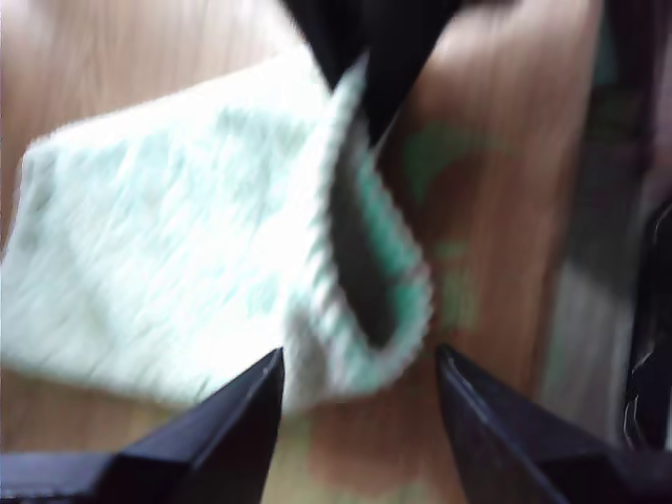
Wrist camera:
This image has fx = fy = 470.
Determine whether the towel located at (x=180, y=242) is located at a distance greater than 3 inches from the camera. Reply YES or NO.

YES.

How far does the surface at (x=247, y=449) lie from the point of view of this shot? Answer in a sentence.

The distance from the camera to the surface at (x=247, y=449) comes out to 4.0 inches.

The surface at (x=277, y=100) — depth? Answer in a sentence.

The surface at (x=277, y=100) lies at roughly 7.3 inches from the camera.

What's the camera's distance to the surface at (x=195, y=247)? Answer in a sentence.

The picture puts the surface at (x=195, y=247) at a depth of 8.0 inches.

